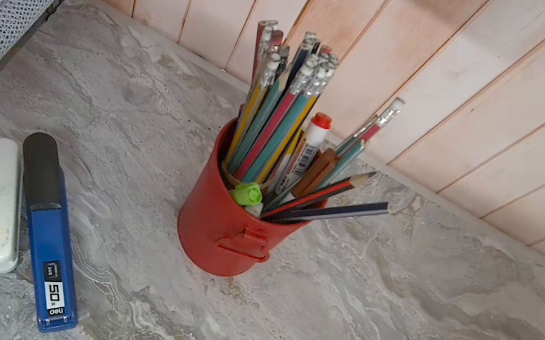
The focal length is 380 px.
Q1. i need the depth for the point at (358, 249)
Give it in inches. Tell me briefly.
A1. Roughly 17.7 inches.

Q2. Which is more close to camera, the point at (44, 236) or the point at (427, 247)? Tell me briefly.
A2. Going with the point at (44, 236).

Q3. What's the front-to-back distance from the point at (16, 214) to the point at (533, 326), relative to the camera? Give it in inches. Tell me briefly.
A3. Around 9.8 inches, I think.

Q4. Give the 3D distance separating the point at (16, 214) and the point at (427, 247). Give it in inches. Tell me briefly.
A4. Straight line: 17.5 inches.

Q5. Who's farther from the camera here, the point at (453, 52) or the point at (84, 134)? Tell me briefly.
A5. The point at (453, 52) lies farther out.

